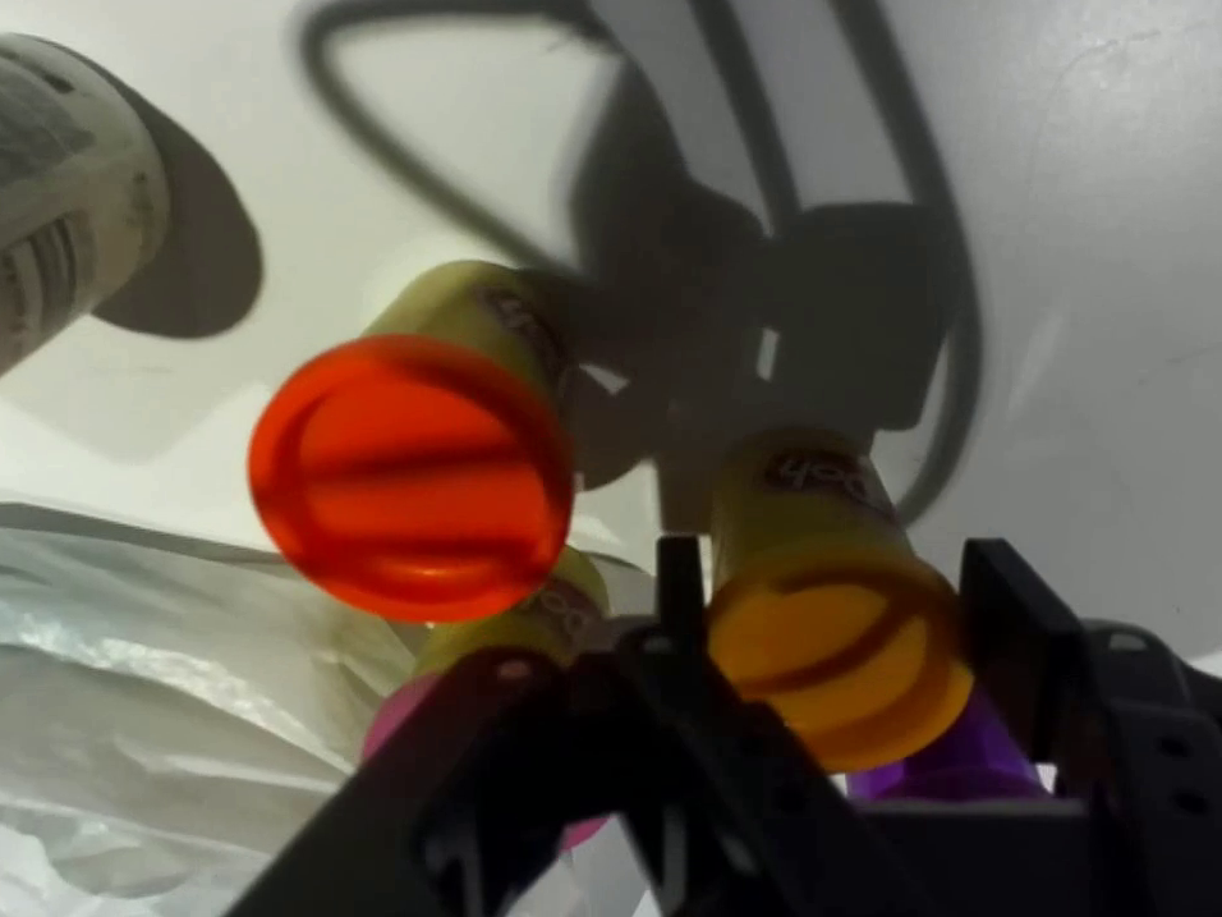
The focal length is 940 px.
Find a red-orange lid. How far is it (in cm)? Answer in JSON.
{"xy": [410, 475], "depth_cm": 15.0}
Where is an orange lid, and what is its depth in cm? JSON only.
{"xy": [840, 664], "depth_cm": 16.3}
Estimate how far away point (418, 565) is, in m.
0.158
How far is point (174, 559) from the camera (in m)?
0.218
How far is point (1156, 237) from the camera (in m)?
0.179
